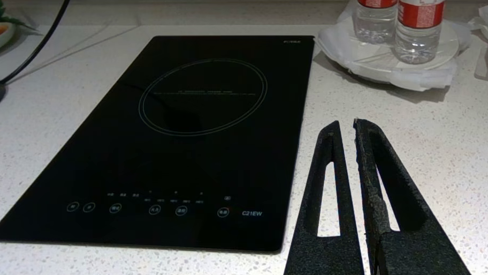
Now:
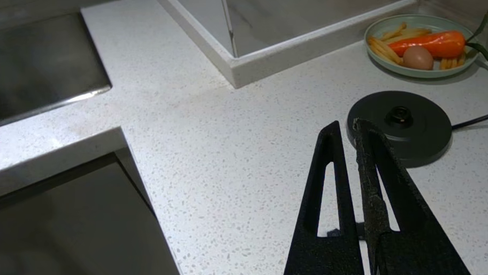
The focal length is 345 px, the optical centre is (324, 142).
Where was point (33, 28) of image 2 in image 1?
out of view
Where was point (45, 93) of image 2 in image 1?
out of view
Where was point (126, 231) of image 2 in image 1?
hidden
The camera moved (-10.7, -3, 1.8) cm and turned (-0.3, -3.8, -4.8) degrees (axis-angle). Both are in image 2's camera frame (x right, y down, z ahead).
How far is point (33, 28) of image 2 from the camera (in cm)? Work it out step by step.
Match in image 1: out of view, so can't triangulate
Depth: about 75.7 cm
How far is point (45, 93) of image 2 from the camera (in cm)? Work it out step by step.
Match in image 1: out of view, so can't triangulate
Depth: about 84.2 cm
